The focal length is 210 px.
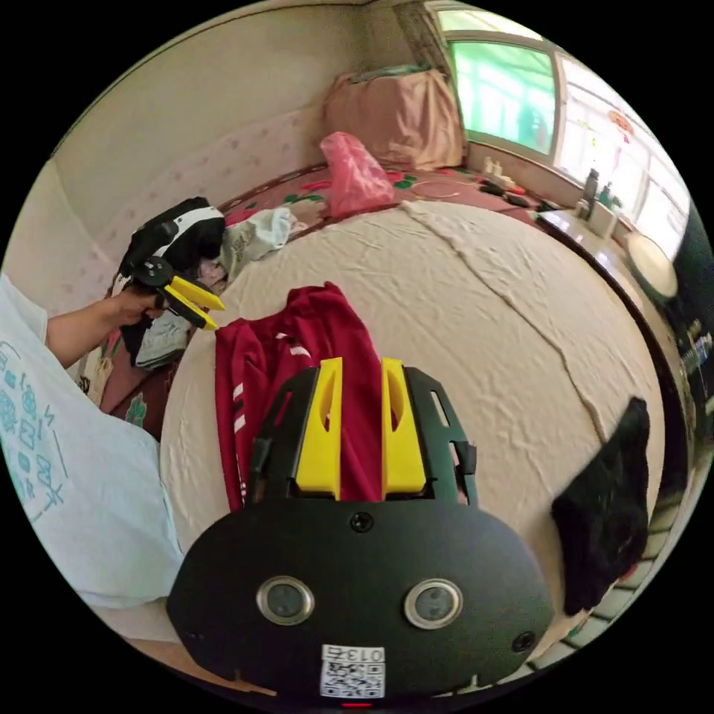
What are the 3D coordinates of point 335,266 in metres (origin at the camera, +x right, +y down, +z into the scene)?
(-0.050, -0.204, 0.416)

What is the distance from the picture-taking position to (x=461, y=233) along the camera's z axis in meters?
0.426

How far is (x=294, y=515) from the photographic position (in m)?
0.045

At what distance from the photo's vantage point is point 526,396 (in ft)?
0.796

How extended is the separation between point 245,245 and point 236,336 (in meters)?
0.333

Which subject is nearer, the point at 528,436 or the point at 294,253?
the point at 528,436

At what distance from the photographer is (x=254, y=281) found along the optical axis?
17.25 inches

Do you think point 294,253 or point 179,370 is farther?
point 294,253

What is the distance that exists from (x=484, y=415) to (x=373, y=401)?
0.152 metres

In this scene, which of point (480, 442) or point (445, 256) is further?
point (445, 256)

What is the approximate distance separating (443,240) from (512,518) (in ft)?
1.782

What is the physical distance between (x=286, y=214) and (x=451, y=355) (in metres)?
0.635

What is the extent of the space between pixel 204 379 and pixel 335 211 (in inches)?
29.11

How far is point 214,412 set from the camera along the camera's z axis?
0.980 ft

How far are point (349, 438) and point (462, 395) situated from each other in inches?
6.36

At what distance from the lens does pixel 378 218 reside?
496mm

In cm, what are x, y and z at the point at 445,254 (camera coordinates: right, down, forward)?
(18.9, -23.2, 39.3)

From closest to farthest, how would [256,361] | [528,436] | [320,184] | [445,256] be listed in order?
[528,436]
[256,361]
[445,256]
[320,184]

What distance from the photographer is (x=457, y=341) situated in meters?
0.299

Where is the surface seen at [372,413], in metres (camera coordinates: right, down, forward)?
(0.019, 0.065, 0.262)

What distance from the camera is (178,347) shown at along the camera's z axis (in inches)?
17.98

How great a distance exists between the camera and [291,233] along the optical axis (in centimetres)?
52.7

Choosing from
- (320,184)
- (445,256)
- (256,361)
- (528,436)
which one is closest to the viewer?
(528,436)
